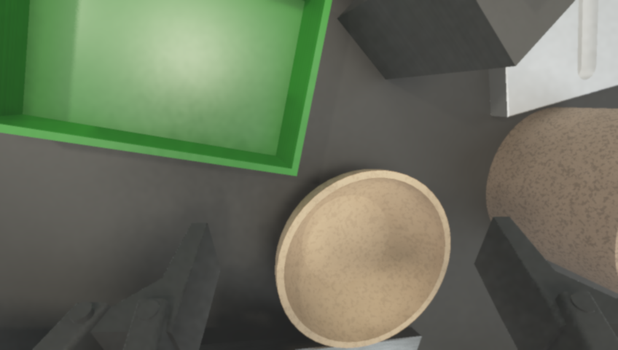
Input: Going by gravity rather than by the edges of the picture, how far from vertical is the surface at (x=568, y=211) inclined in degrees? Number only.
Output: 0
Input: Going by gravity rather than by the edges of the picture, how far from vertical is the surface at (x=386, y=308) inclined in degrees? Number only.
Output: 24
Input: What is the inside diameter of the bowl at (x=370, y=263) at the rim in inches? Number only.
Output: 3
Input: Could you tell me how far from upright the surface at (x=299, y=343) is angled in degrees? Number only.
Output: 0
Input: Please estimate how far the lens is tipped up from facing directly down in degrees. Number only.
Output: 21
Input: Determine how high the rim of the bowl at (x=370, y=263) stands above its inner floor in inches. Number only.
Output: 1
